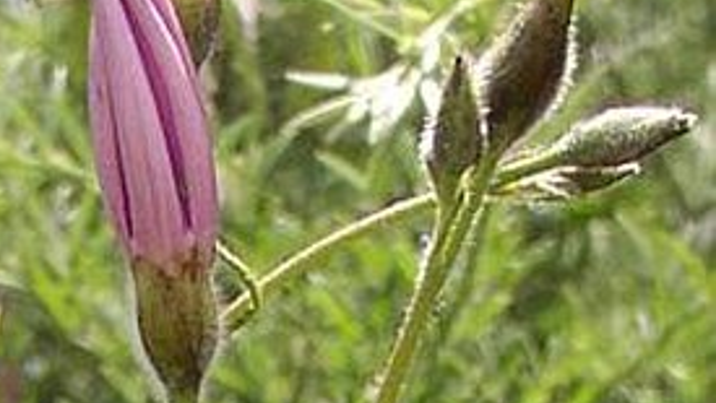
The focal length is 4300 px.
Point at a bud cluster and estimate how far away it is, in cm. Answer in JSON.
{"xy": [527, 102], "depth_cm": 26.5}
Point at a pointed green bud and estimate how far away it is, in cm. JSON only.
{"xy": [529, 61], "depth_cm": 26.5}
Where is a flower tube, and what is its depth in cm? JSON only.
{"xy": [144, 105], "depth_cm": 25.7}
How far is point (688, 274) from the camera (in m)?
0.383
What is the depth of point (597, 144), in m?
0.266
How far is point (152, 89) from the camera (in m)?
0.256
